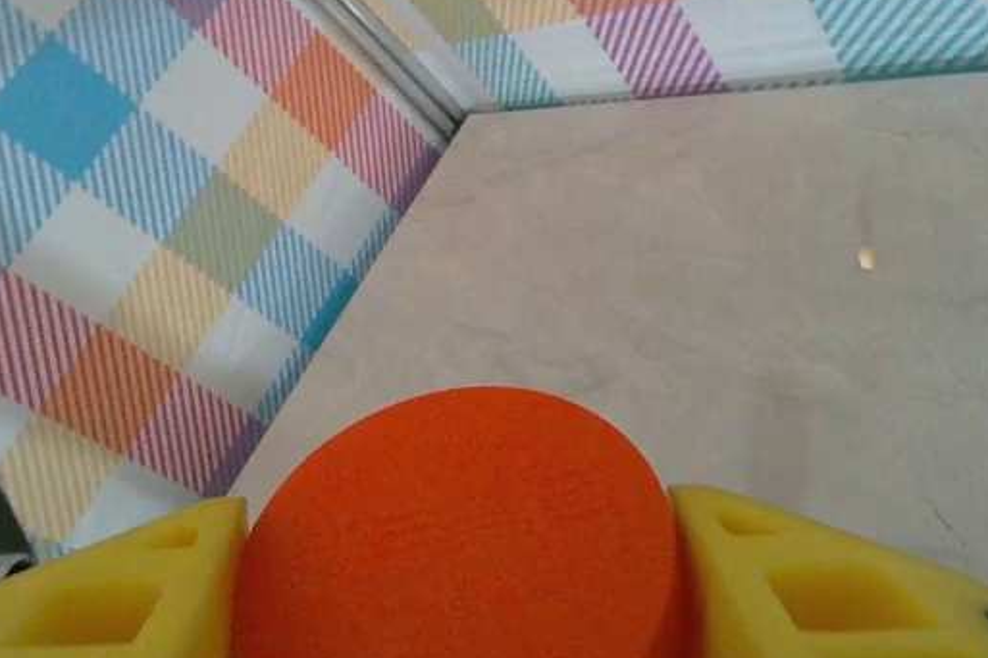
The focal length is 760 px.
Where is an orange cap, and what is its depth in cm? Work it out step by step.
Pixel: (472, 553)
Edges: (243, 549), (676, 549)
Size in the image = 676 − 243 = 433 px
Actual size ≈ 4.7 cm
Distance from the camera = focal length × actual size ÷ size in the image = 760 × 4.7 ÷ 433 = 8.2 cm
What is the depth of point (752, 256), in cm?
45.3
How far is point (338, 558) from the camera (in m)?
0.081
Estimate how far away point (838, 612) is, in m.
0.063
